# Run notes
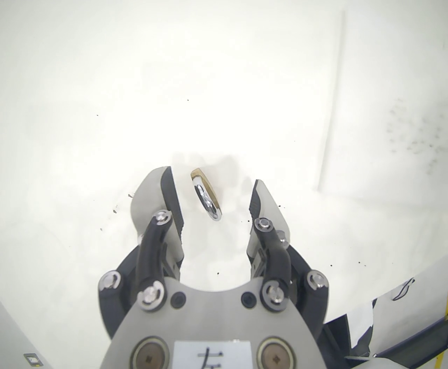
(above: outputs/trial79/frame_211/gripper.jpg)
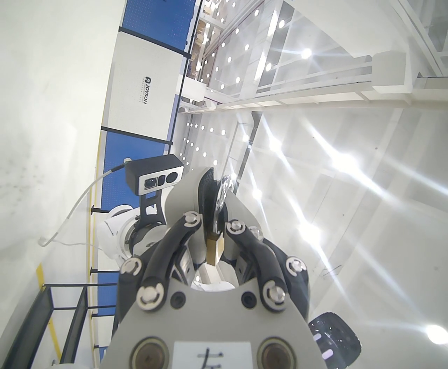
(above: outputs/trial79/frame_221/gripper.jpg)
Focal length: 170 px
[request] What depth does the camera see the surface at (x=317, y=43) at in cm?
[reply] 446.7 centimeters
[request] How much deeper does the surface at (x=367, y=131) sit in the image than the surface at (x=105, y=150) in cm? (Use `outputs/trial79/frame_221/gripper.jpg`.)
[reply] 102.9 centimeters
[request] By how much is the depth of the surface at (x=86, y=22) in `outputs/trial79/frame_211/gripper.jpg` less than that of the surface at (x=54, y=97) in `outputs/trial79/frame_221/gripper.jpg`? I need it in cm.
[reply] 8.9 centimeters
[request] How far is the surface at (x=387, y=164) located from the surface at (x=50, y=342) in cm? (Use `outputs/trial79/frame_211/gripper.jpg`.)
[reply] 49.2 centimeters
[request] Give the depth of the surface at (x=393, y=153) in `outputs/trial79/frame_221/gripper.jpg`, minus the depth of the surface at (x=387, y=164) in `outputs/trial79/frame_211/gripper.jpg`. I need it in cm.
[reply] 293.7 centimeters
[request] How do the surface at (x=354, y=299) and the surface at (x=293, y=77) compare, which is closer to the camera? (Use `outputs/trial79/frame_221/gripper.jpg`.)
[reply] The surface at (x=354, y=299)
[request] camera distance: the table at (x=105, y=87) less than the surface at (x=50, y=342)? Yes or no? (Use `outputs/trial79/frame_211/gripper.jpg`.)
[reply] Yes
